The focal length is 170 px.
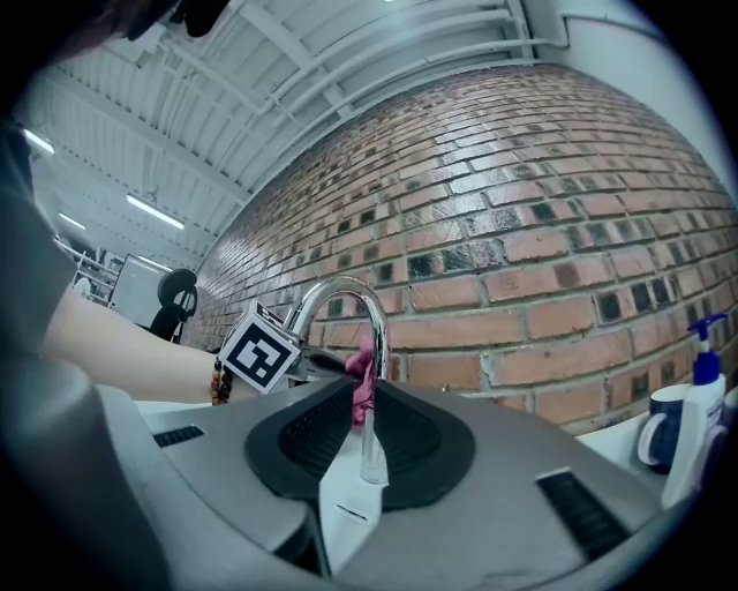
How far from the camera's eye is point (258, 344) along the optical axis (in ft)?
0.513

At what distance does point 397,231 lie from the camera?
374mm

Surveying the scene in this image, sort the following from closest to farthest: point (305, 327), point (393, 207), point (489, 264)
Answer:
point (305, 327), point (489, 264), point (393, 207)

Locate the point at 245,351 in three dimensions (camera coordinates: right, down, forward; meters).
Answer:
(-0.122, 0.060, 0.151)

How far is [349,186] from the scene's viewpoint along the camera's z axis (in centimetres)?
54.5

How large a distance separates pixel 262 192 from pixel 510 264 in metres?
1.897

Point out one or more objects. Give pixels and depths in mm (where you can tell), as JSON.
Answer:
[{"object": "cloth", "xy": [362, 380]}, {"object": "faucet", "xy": [346, 287], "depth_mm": 186}]

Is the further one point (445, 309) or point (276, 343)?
point (445, 309)

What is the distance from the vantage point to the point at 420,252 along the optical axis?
0.327 m

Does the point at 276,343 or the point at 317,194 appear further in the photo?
the point at 317,194

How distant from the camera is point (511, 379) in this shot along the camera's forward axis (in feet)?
0.609

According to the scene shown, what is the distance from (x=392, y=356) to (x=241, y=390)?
0.231 metres

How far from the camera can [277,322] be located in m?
0.195

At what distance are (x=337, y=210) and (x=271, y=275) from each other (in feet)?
1.138

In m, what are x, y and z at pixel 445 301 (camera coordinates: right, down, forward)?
(0.132, 0.015, 0.273)

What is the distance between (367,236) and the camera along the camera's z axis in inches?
16.39

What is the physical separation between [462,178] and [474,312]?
309 millimetres

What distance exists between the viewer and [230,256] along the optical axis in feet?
3.822
